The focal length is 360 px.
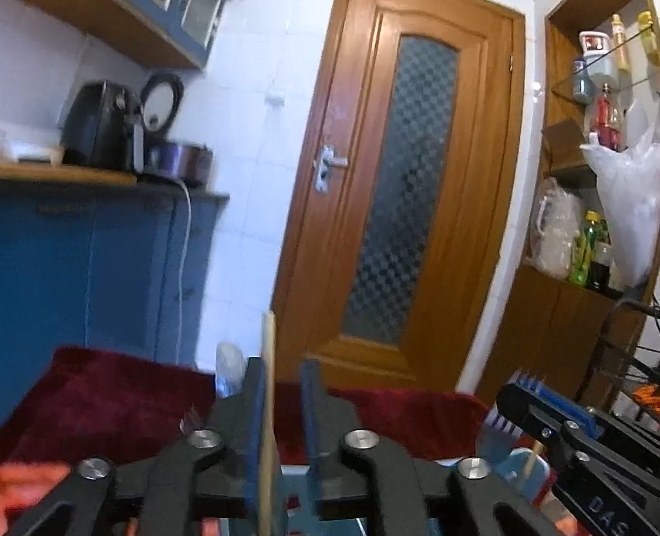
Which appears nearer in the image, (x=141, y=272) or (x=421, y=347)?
(x=141, y=272)

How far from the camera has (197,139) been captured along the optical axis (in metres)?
1.371

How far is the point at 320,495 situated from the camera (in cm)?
6.3

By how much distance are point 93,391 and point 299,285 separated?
3.729ft

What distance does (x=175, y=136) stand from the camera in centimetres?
136.9

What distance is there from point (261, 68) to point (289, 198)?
568 mm

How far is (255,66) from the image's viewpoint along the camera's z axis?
4.318ft

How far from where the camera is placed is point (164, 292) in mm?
1075

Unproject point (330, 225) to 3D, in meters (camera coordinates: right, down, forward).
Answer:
(0.002, -0.163, 1.381)

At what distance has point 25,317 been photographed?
0.484 m

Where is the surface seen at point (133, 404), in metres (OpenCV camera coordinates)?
(-0.187, 0.134, 0.296)

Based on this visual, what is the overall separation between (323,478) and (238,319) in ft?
4.832

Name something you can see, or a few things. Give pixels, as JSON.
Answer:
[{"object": "chopstick", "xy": [268, 436]}]

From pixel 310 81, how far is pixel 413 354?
3.868 feet

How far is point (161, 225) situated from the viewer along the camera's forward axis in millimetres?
961

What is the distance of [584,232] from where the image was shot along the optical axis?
37.64 inches
